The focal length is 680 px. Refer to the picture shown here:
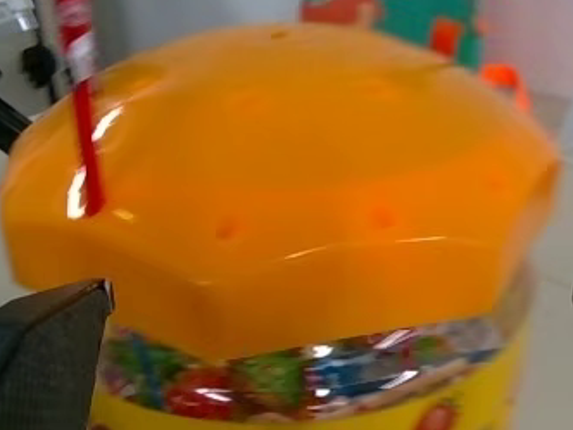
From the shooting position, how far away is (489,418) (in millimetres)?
169

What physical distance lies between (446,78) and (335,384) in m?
0.08

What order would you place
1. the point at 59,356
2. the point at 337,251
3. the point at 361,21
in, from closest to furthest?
the point at 59,356 → the point at 337,251 → the point at 361,21

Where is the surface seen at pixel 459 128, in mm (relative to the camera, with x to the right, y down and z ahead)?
(37, -19, 145)

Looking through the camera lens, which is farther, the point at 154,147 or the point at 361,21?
the point at 361,21

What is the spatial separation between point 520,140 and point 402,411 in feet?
0.22

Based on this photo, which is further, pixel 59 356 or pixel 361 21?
pixel 361 21

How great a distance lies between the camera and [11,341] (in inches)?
2.83

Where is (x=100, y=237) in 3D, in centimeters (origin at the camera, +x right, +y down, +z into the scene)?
(-3.7, 0.4, 13.6)

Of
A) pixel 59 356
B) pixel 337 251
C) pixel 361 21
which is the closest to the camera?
pixel 59 356

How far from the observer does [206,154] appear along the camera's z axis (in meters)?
0.14

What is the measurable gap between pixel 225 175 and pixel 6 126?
0.35 meters

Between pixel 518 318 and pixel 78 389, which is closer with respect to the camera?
pixel 78 389

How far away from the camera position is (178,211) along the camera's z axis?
130 mm

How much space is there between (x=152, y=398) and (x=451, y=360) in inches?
2.62

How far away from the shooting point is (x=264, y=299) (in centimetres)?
12.7

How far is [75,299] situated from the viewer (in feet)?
0.30

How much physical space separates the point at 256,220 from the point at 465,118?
0.06 m

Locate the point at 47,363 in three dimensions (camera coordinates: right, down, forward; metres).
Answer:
(-0.028, 0.017, 0.078)

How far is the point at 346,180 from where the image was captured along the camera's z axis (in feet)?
0.42

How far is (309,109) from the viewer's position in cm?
14.1

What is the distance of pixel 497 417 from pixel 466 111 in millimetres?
81

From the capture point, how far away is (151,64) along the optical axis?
6.60 inches
